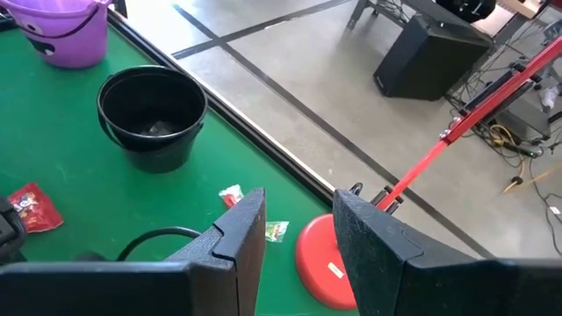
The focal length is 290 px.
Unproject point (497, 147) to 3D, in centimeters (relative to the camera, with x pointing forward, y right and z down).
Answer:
(232.2, 178.5, -7.3)

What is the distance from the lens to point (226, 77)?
6.193 feet

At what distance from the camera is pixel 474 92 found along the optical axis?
260.2 cm

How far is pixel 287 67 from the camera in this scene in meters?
2.16

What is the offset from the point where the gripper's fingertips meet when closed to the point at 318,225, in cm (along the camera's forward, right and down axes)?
(36.1, 5.3, 9.5)

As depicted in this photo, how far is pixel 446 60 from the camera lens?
206.4cm

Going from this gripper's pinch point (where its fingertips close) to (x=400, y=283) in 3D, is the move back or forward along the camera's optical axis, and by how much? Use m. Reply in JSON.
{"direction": "back", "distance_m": 0.048}

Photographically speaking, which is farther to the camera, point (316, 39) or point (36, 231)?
point (316, 39)

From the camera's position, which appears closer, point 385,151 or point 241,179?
point 241,179

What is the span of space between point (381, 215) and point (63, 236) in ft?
1.45

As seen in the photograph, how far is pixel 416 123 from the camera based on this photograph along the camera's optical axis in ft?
7.24

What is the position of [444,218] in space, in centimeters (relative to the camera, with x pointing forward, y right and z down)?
(171.7, 99.7, 37.6)

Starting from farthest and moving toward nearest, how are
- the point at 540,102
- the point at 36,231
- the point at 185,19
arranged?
the point at 540,102 > the point at 185,19 > the point at 36,231

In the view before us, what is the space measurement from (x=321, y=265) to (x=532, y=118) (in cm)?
303.4

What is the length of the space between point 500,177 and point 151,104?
2478mm

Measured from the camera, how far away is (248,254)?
7.0 centimetres

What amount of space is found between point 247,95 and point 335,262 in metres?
1.54

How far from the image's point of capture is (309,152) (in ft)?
5.61

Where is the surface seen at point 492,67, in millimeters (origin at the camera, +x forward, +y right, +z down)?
(2823, 2119, -886)

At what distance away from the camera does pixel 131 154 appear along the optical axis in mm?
412

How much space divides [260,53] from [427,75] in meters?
1.28

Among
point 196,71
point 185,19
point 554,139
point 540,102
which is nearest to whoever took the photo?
point 196,71

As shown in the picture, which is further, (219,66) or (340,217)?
(219,66)

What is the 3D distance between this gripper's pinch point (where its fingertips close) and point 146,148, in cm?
33.9

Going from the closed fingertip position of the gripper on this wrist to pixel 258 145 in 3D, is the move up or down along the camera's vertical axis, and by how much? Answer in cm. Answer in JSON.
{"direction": "up", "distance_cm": 3.9}

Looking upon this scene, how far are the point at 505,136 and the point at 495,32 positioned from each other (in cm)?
92.3

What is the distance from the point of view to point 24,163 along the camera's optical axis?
418mm
